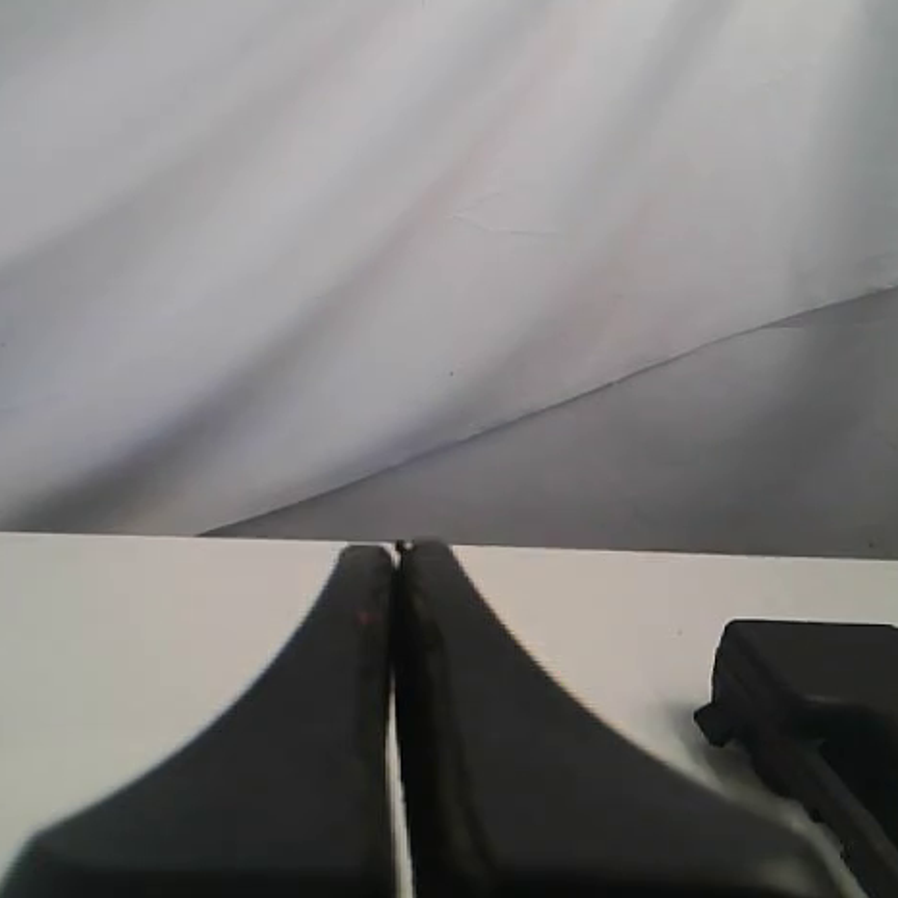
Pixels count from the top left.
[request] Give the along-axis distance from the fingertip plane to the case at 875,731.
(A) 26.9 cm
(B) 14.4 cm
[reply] (A)
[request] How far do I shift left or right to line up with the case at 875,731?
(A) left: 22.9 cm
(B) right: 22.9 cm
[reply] (B)
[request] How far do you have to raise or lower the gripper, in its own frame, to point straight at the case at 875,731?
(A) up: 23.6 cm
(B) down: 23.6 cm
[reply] (B)
